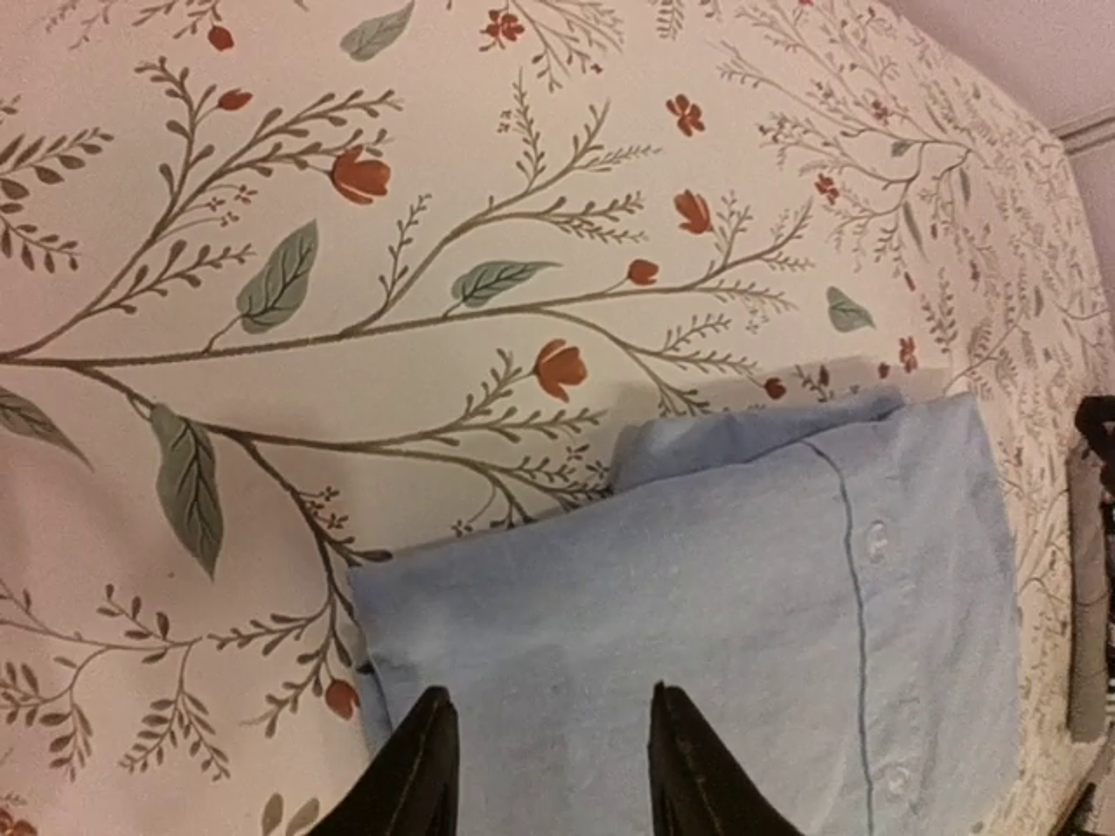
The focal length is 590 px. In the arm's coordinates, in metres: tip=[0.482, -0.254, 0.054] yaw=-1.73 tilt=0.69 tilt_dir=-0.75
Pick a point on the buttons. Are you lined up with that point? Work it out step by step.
Buttons: at (877, 540)
Going straight down, the gripper lands at: (491, 659)
Gap right in the image ≈ 0.117 m
Gap up in the image ≈ 0.020 m
Image right, in the arm's axes = (cos(yaw), sin(yaw)) = (cos(-1.73), sin(-1.73)) = (-0.159, -0.987)
Image up, in the arm's axes = (-sin(yaw), cos(yaw)) = (0.987, -0.159)
Move = gap right · image right + gap up · image up = 0.117 · (-0.159, -0.987) + 0.020 · (0.987, -0.159) = (0.001, -0.119) m
Goal = tip + move = (0.482, -0.254) + (0.001, -0.119) = (0.483, -0.373) m
Distance to move = √(0.001² + (-0.119)²) = 0.119 m
Lined up (within 0.02 m)? 0.119 ≥ 0.02, so no
